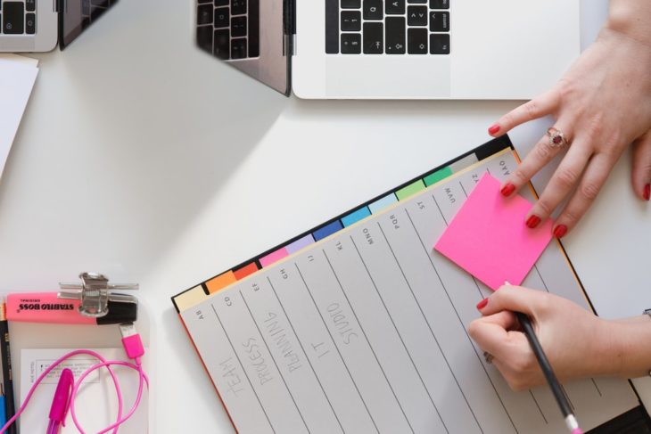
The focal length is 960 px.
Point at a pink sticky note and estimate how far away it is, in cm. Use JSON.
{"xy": [494, 236], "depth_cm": 78.4}
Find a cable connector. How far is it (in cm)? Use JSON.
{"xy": [132, 341], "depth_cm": 77.6}
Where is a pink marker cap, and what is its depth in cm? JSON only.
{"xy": [61, 397], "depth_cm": 77.0}
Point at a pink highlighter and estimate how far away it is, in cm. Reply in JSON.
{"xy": [64, 310], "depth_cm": 77.7}
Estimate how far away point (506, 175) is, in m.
0.789
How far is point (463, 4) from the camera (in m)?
0.780
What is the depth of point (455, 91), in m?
0.784
